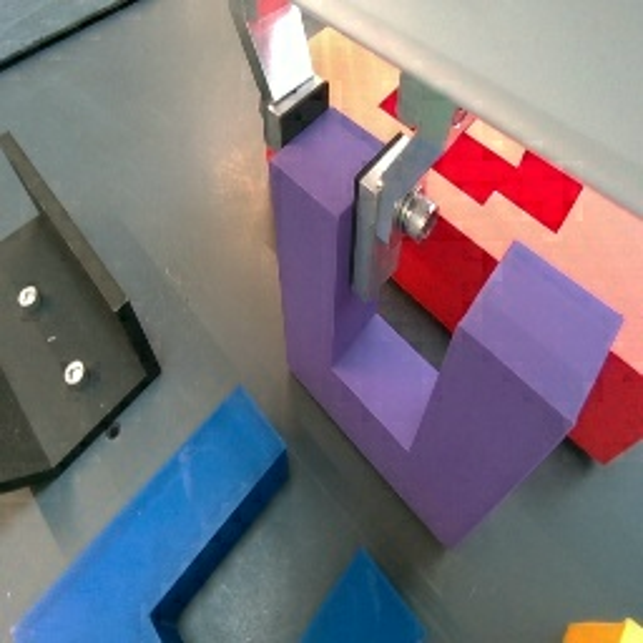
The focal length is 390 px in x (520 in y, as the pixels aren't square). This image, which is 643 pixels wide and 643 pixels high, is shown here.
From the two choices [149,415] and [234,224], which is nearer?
[149,415]

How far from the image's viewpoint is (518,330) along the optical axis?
0.102 m

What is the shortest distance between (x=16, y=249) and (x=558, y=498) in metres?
0.308

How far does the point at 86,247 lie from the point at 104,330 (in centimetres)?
4.4

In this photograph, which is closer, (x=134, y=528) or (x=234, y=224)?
(x=134, y=528)

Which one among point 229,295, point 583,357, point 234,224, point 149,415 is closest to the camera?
point 583,357

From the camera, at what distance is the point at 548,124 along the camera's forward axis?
0.062m

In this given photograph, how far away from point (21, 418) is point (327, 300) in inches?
6.02

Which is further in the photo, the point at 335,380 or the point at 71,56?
the point at 71,56

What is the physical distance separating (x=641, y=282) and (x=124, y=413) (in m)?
0.241

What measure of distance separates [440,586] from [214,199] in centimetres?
20.9

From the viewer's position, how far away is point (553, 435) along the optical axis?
9.7cm

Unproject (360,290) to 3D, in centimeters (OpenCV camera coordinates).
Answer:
(1.7, -0.9, 14.8)

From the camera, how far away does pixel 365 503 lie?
179 mm

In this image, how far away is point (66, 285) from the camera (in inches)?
8.62

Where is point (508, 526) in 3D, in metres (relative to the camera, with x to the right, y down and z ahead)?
(0.088, 0.070, 0.176)

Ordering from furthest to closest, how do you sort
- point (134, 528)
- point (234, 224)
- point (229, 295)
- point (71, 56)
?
1. point (71, 56)
2. point (234, 224)
3. point (229, 295)
4. point (134, 528)

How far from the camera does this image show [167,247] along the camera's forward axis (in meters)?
0.241

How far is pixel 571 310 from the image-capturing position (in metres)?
0.104

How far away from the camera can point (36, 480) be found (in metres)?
0.173

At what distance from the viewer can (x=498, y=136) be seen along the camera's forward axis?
0.720ft

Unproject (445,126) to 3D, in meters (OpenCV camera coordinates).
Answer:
(0.034, -0.038, 0.102)

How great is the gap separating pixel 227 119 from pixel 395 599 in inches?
10.31
